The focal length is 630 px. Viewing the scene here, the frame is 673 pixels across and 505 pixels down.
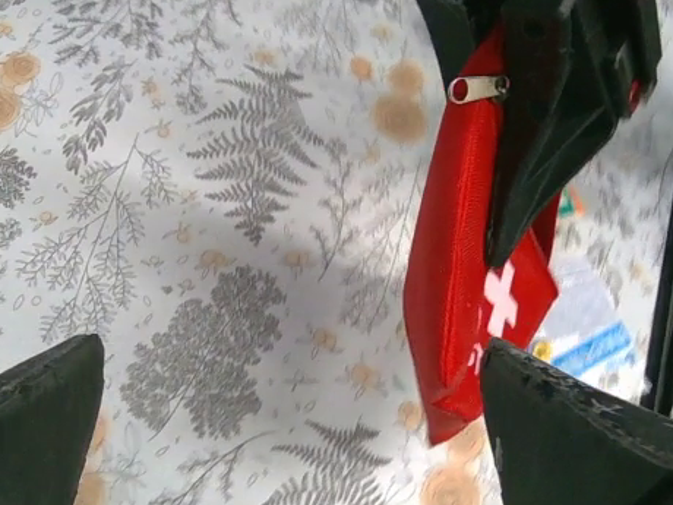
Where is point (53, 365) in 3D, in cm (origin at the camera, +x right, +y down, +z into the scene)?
(-5.5, 2.2, 11.7)

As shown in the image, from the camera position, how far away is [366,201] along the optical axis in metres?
0.483

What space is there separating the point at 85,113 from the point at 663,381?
47.4 centimetres

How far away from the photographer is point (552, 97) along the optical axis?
0.221 meters

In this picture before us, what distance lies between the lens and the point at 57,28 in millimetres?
493

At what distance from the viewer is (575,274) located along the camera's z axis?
0.472 meters

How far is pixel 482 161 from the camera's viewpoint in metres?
0.232

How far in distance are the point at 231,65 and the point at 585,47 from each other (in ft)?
1.139

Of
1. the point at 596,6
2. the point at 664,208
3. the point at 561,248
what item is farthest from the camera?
the point at 664,208

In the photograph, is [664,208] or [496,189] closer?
[496,189]

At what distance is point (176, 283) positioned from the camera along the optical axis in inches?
16.91

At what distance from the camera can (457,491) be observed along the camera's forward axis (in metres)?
0.411

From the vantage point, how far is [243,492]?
0.385 meters

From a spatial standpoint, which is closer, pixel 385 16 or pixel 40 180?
pixel 40 180

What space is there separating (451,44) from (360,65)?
1.022 ft

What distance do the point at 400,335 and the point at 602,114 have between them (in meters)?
0.226

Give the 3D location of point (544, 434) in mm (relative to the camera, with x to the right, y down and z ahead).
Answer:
(36, 32, 112)

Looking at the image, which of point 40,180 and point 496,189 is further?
point 40,180

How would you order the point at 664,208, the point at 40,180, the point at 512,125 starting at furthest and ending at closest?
1. the point at 664,208
2. the point at 40,180
3. the point at 512,125

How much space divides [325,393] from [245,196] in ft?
0.509

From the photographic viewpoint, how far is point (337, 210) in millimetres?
476

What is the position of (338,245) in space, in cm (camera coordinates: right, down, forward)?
(0.1, -0.5, 46.5)

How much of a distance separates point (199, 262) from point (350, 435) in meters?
0.157
